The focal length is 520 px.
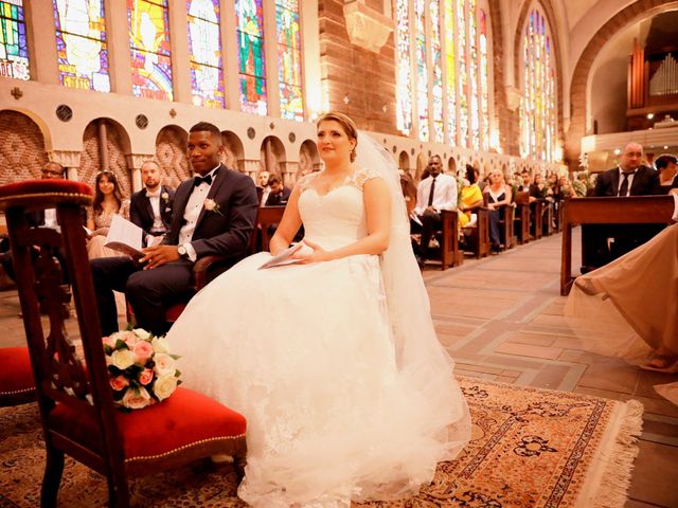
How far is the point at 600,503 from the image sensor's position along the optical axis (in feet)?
5.61

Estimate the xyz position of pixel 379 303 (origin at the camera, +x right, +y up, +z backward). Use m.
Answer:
(0.18, -0.21, -2.25)

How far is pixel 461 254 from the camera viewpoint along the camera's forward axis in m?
7.80

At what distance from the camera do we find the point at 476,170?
8.28m

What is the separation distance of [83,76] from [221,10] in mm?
2737

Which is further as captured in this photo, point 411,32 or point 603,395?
point 411,32

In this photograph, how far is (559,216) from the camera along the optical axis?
12.9m

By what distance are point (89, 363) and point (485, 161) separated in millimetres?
17193

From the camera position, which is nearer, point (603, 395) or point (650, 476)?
point (650, 476)

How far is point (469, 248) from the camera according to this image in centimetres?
834

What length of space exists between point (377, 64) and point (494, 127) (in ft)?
27.8

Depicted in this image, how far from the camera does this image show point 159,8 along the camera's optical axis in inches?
298

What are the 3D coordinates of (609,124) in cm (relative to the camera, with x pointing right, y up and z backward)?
(1415, 679, -2706)

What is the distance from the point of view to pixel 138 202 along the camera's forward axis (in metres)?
4.15

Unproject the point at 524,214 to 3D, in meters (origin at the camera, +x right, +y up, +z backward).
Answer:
(3.53, 0.75, -9.84)

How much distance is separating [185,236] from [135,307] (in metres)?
0.69

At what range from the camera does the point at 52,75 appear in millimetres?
6195

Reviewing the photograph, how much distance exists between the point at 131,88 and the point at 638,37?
26.1 metres

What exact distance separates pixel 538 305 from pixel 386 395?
319 cm

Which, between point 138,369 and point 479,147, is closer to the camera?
point 138,369

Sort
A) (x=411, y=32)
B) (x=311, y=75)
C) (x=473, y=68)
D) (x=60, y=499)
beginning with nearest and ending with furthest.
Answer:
(x=60, y=499), (x=311, y=75), (x=411, y=32), (x=473, y=68)

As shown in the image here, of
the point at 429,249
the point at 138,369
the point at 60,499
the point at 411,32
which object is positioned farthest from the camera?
the point at 411,32

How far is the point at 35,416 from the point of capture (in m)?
2.66
